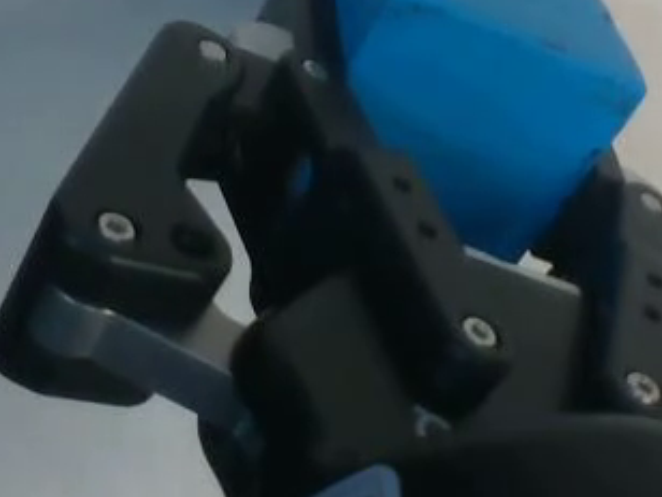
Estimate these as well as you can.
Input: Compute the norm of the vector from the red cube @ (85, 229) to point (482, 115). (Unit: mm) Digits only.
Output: not in frame
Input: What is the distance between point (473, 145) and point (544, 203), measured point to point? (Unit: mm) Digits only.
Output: 17
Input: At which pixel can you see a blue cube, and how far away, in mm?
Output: (484, 69), 202 mm
